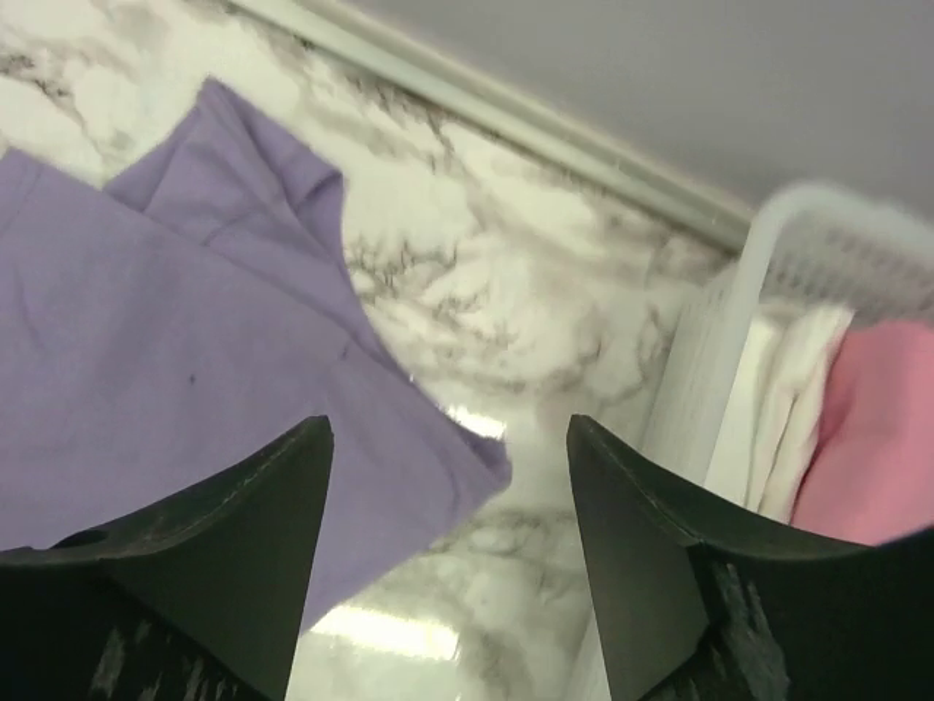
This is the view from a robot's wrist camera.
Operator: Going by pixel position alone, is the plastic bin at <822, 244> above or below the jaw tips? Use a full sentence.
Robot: The plastic bin at <822, 244> appears above the jaw tips in the camera image.
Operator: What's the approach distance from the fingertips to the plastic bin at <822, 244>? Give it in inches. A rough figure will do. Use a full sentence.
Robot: The fingertips would come level with the plastic bin at <822, 244> after a forward move of 6 in.
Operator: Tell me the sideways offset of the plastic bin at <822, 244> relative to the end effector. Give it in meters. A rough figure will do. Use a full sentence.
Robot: The lateral move that lines the hand up with the plastic bin at <822, 244> is 0.18 m to the right.
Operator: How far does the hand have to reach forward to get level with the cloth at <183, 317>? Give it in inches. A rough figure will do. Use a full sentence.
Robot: Depth-wise, along the approach, the cloth at <183, 317> lies in front of the fingers by 5 in.
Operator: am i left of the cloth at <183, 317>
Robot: No
